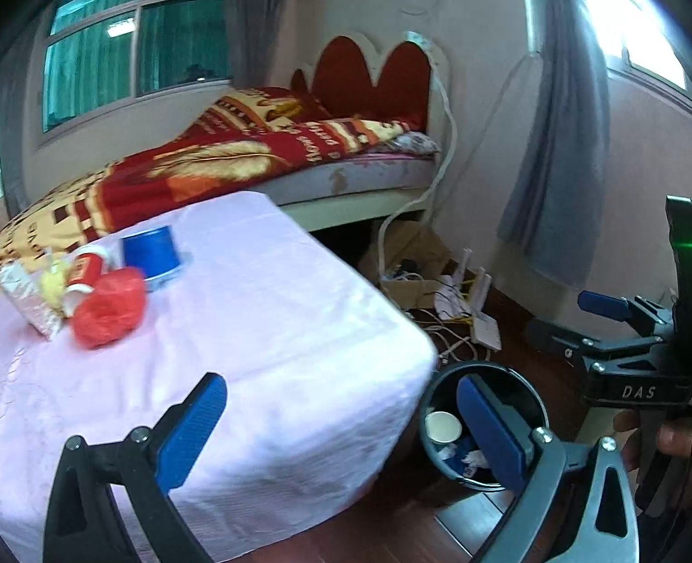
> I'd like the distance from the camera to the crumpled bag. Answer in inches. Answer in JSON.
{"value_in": 7.0}
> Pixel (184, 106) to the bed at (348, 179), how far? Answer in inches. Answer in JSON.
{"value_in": 62.6}
